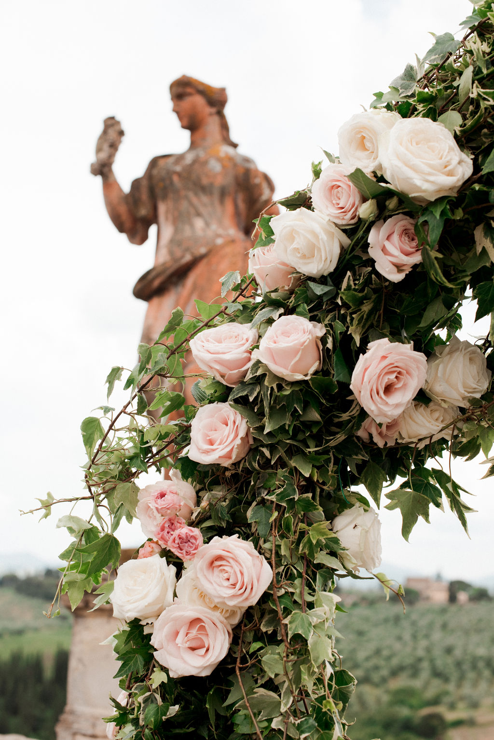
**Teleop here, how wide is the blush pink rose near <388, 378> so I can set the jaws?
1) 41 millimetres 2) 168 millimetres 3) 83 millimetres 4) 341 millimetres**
3

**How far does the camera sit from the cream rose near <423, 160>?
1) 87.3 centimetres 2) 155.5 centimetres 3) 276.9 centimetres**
1

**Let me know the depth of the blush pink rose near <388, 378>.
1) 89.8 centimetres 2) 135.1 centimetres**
1

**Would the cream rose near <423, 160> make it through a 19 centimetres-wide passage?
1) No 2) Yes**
2

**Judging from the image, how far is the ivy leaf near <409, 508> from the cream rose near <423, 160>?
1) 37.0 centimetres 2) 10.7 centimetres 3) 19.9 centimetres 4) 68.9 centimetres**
1

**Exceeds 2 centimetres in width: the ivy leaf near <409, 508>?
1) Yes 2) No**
1

